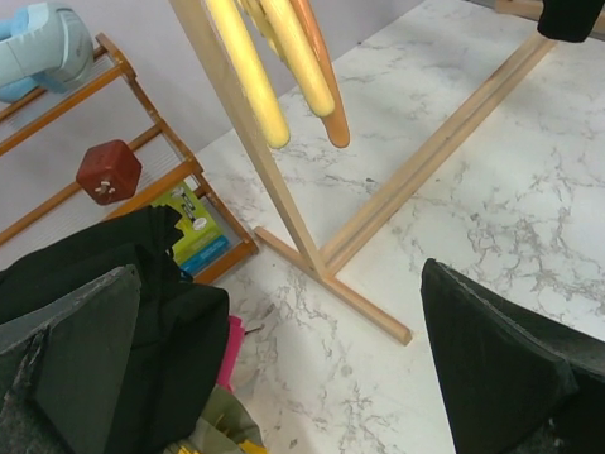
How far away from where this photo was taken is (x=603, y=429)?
67mm

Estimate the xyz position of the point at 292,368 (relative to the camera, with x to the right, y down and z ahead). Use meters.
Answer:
(-0.012, 0.163, 0.573)

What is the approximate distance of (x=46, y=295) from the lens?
381 millimetres

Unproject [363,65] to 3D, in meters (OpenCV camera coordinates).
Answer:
(0.112, -0.301, 0.917)

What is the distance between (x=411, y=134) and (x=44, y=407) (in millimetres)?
718

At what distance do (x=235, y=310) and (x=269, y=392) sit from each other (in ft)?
0.43

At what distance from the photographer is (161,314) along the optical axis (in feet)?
1.26

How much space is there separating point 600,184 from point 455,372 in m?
0.57

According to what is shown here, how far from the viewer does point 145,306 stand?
0.39m

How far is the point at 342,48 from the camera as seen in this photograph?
0.95m

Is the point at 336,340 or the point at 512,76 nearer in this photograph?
the point at 336,340

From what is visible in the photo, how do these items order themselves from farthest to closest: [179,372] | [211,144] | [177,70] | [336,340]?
[211,144] → [177,70] → [336,340] → [179,372]

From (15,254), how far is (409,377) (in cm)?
54.5

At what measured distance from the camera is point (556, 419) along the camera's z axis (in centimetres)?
7.8

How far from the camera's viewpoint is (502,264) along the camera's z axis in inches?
22.32

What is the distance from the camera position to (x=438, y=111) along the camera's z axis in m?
0.76

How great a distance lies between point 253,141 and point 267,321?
27.1cm

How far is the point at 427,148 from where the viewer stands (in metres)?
0.70

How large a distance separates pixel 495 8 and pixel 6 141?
0.82 meters

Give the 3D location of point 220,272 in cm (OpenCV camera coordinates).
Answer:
(-11.5, 6.3, 69.0)

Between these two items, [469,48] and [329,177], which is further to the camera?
[469,48]

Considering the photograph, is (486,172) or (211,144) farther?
(211,144)

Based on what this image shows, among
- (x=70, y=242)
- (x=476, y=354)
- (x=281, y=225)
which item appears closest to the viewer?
(x=476, y=354)
